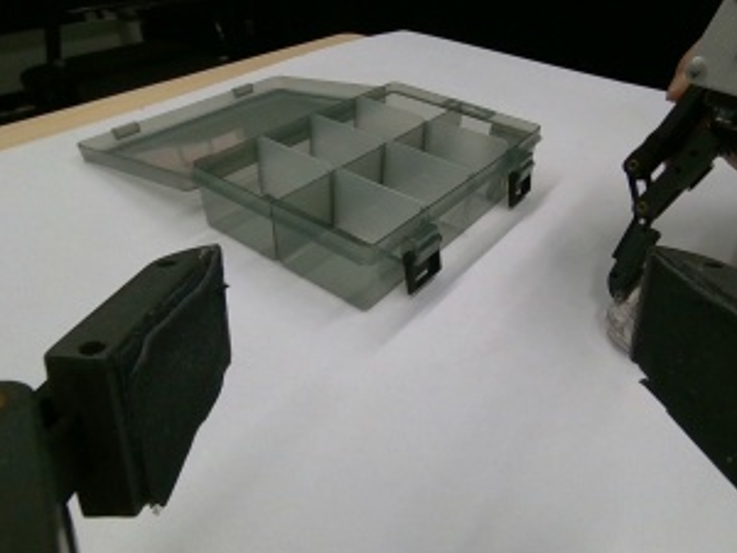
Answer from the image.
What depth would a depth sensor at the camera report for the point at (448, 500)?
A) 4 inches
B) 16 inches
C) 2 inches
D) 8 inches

D

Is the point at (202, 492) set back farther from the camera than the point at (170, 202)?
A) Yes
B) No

B

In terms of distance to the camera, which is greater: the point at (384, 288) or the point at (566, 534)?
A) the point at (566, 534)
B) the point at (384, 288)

B

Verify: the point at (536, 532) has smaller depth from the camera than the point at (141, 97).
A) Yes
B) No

A

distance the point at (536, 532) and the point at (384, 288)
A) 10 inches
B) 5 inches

B

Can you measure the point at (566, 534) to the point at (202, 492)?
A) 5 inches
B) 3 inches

A

